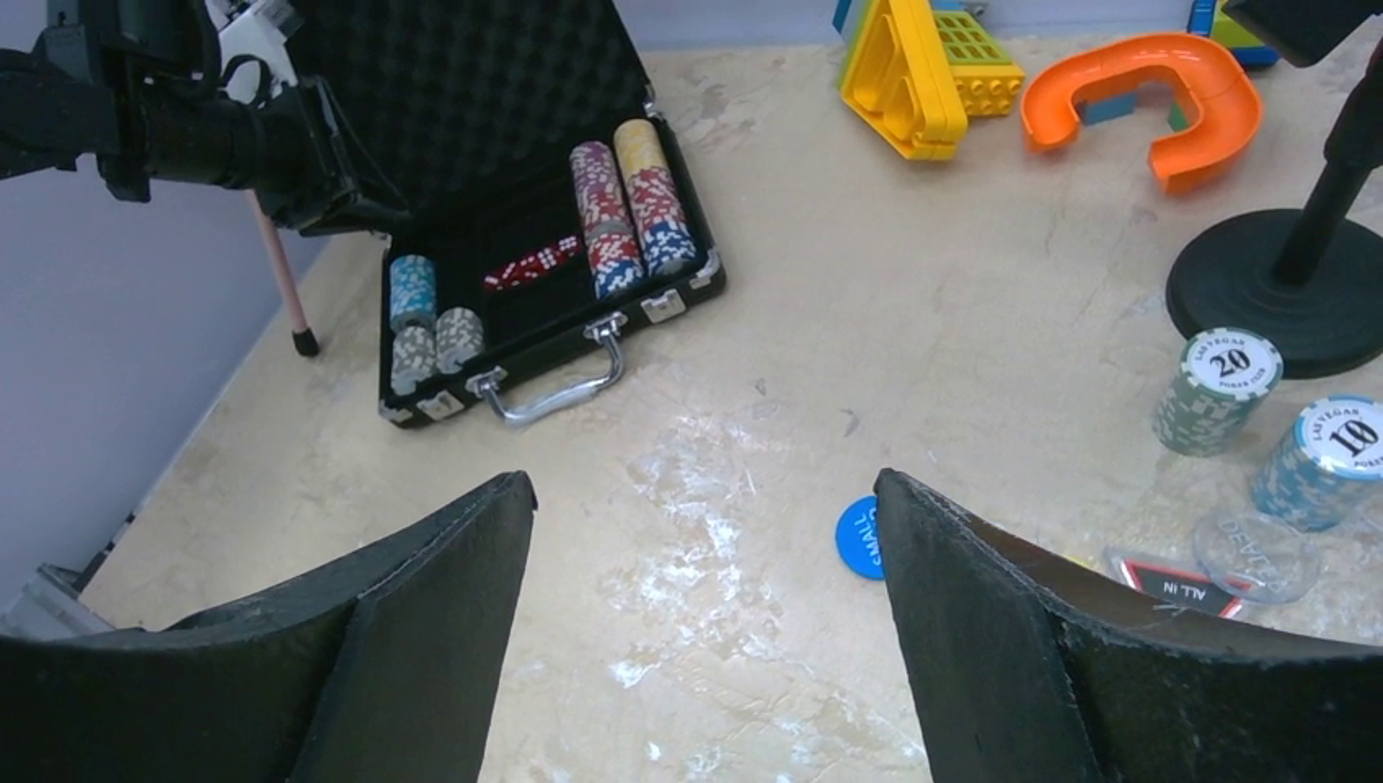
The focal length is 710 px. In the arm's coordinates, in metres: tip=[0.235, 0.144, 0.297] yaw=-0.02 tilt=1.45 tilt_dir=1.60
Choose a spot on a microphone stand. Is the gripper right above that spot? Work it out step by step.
Microphone stand: pixel (1289, 312)
Where the gripper would land: (893, 752)
Offset right in the picture: about 0.249 m
Offset up in the picture: about 0.195 m
Picture right, in the arm's axes = (cos(yaw), sin(yaw)) = (cos(-0.02), sin(-0.02)) = (1.000, -0.020)
Picture up, in the arm's axes = (-sin(yaw), cos(yaw)) = (0.020, 1.000)
Move = offset right * picture right + offset up * picture up = 0.249 * (1.000, -0.020) + 0.195 * (0.020, 1.000) = (0.253, 0.190) m
Target = tip + move = (0.235, 0.144) + (0.253, 0.190) = (0.488, 0.334) m
Distance to move = sqrt(0.253^2 + 0.190^2) = 0.316 m
Lined up (within 0.02 m)? 0.316 >= 0.02, so no
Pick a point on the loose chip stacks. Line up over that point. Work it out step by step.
Loose chip stacks: pixel (1214, 393)
Where the gripper would land: (893, 752)
Offset right in the picture: about 0.180 m
Offset up in the picture: about 0.129 m
Picture right, in the arm's axes = (cos(yaw), sin(yaw)) = (cos(-0.02), sin(-0.02)) = (1.000, -0.020)
Picture up, in the arm's axes = (-sin(yaw), cos(yaw)) = (0.020, 1.000)
Move = offset right * picture right + offset up * picture up = 0.180 * (1.000, -0.020) + 0.129 * (0.020, 1.000) = (0.183, 0.125) m
Target = tip + move = (0.235, 0.144) + (0.183, 0.125) = (0.418, 0.269) m
Distance to move = sqrt(0.183^2 + 0.125^2) = 0.222 m
Lined up already (within 0.02 m)? 0.222 >= 0.02, so no
